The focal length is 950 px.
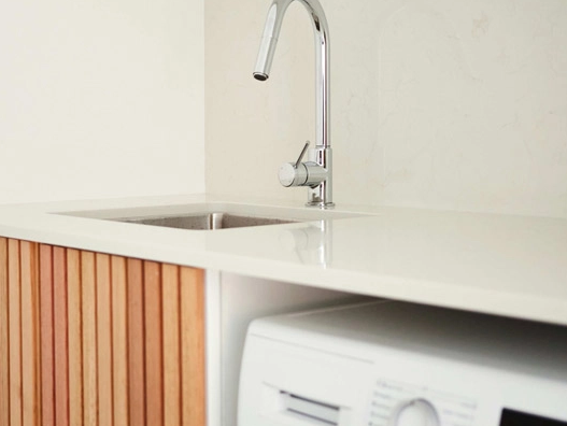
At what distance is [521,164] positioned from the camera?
1.70m

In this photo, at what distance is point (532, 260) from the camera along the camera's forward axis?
1.15 m

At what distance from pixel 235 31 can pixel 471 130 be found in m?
0.76

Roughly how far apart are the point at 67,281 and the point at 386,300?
1.66ft

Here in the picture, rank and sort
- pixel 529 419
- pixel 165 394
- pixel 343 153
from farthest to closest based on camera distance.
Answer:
pixel 343 153 → pixel 165 394 → pixel 529 419

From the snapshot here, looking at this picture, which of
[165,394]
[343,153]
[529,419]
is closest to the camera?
[529,419]

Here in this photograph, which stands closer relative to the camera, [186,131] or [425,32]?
[425,32]

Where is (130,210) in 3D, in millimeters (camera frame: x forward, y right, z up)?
(1968, -315, 6)

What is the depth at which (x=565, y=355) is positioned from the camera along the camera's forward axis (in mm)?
1062

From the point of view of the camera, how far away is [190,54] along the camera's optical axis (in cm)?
238

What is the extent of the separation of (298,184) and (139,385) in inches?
24.0

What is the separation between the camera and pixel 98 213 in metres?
1.92

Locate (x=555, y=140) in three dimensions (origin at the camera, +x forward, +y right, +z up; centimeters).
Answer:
(164, 47, 13)

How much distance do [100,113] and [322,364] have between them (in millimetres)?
1242

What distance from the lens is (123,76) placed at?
88.7 inches

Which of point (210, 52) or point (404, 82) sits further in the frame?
point (210, 52)

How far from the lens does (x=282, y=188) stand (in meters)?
2.20

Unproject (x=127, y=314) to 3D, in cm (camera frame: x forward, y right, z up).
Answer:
(141, -23, -15)

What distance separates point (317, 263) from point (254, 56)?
3.96ft

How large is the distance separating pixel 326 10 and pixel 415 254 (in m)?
0.97

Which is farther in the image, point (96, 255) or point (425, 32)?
point (425, 32)

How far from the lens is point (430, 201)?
1.87 m

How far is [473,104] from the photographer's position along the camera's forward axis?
1767 mm
